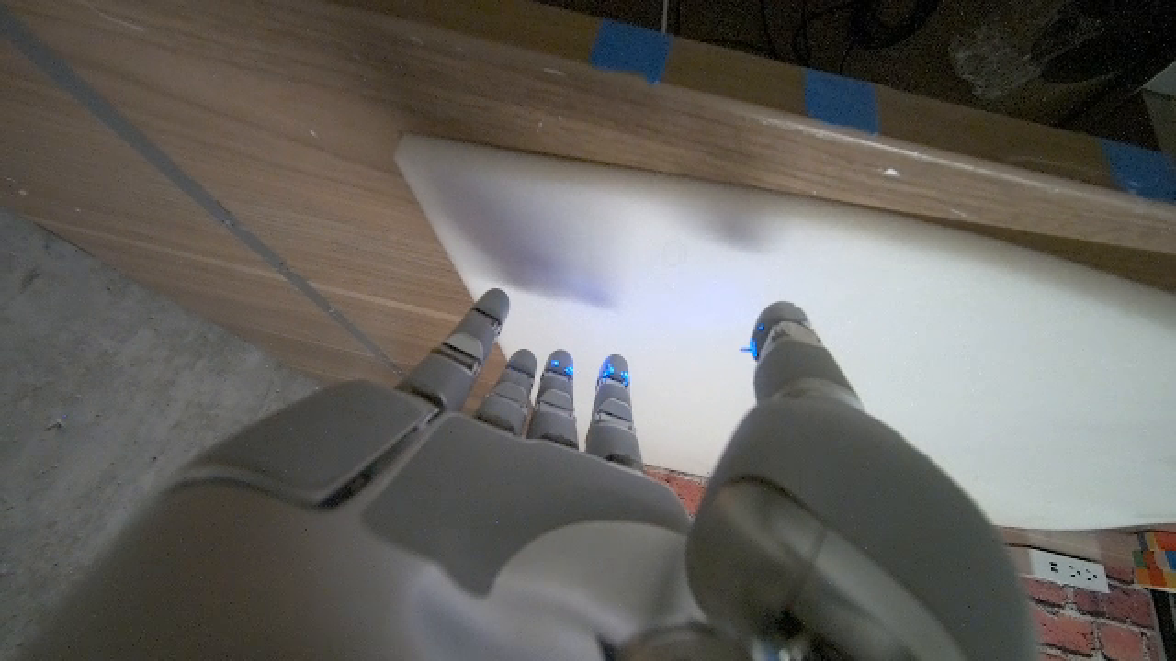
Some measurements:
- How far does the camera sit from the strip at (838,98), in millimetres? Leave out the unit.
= 124
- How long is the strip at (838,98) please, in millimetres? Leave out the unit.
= 22
